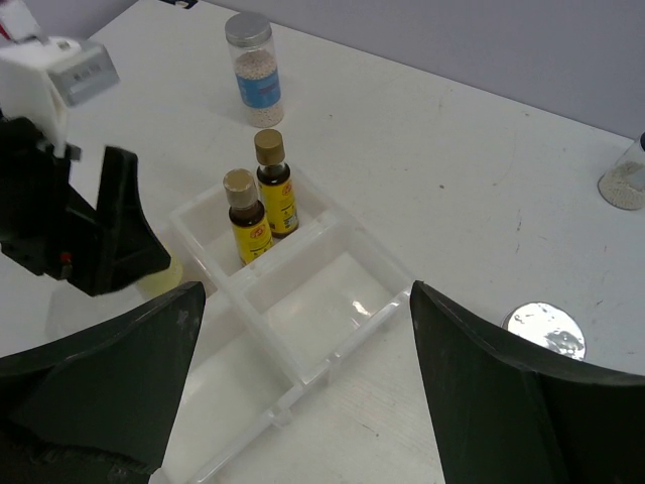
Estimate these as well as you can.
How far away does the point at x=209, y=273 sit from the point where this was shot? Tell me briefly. In this image, the depth of the point at x=209, y=273 is roughly 39.7 centimetres.
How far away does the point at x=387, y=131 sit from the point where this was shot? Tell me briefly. In this image, the depth of the point at x=387, y=131 is roughly 59.9 centimetres.
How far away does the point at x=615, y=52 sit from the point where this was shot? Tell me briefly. In this image, the depth of the point at x=615, y=52 is roughly 51.2 centimetres.
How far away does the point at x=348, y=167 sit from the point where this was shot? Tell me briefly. In this image, the depth of the point at x=348, y=167 is roughly 56.5 centimetres.
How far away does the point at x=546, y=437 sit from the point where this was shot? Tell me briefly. In this image, the depth of the point at x=546, y=437 is roughly 6.2 centimetres.
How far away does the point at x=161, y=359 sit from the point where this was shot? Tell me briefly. In this image, the depth of the point at x=161, y=359 is roughly 11.2 centimetres.
